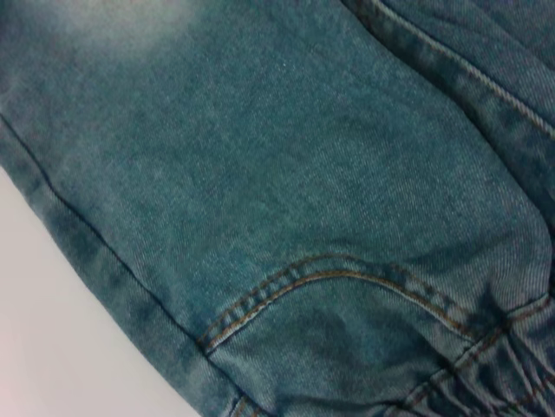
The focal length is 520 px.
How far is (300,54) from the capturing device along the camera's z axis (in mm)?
226

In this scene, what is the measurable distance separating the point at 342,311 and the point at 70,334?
126 millimetres

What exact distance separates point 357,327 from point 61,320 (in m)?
0.137

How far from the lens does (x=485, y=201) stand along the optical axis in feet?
0.632

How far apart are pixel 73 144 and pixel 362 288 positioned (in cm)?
14.9

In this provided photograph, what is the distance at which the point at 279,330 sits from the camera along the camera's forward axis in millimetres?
208

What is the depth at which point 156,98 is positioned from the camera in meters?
0.241

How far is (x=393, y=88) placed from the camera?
0.212m

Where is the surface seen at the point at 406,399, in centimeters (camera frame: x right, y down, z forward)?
(4.7, 7.2, 20.2)

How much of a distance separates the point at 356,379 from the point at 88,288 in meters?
0.126

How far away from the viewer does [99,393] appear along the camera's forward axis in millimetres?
233

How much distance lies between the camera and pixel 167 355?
0.224 meters

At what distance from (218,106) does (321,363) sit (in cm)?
11.7

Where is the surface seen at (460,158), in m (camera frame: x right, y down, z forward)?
(0.067, -0.019, 0.199)

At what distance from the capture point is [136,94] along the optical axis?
24.4 cm

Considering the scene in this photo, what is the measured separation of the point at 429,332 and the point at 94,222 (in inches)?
6.04

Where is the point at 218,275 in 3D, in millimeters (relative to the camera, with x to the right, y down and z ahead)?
(-27, 27, 218)

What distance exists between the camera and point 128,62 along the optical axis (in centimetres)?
24.7
